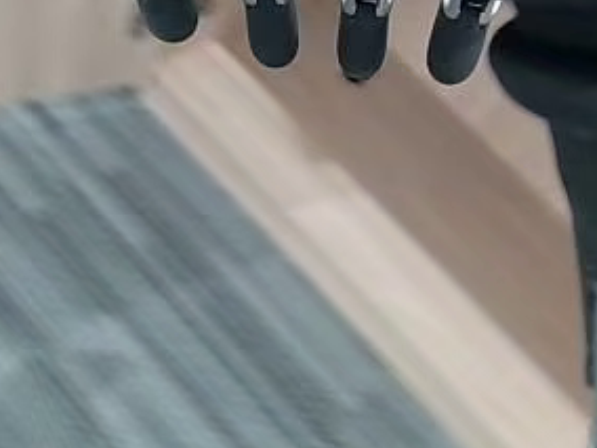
The camera depth at point <534, 402> is seventy-four centimetres.
The direct distance between point <118, 144> and point <238, 240> works out to eighteen centimetres.
Going straight from point <22, 194> to point <572, 379> covers sixty-five centimetres.
The camera sees point <118, 144> at a depth of seventy-seven centimetres.
From the look of it, point <238, 240> is seventy-seven centimetres from the camera.
